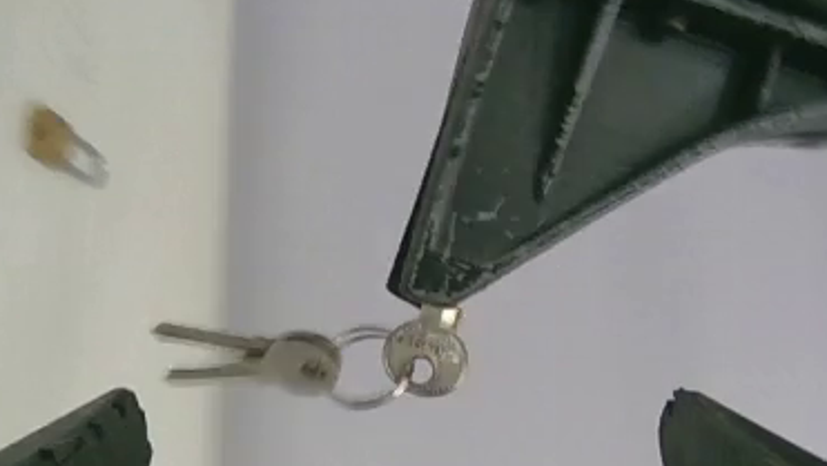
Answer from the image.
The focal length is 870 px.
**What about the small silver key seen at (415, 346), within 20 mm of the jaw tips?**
nope

